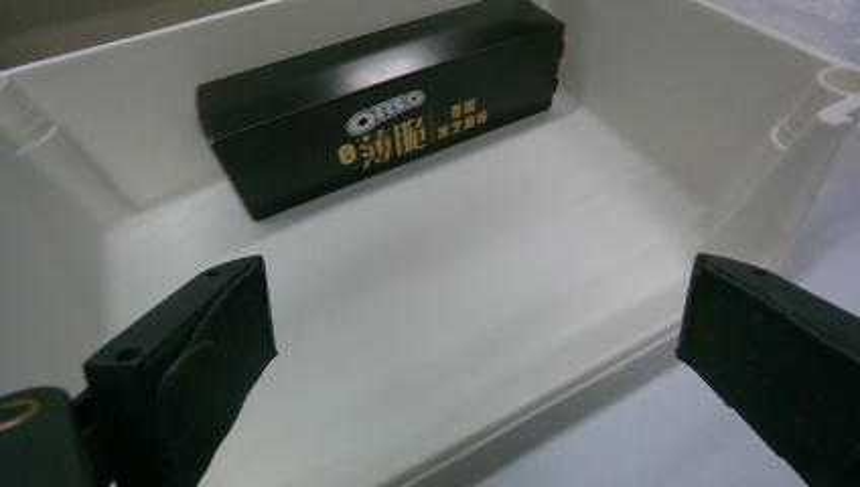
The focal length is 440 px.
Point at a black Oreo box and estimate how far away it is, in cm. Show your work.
Pixel: (335, 114)
Edges: (217, 156), (563, 41)
Span in pixels = √((563 − 217)² + (156 − 41)²) = 365 px
Actual span ≈ 18.7 cm
Depth = focal length × actual span / span in pixels = 440 × 18.7 / 365 = 22.5 cm
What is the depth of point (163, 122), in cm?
22.5
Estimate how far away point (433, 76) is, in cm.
21.7
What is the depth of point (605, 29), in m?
0.229
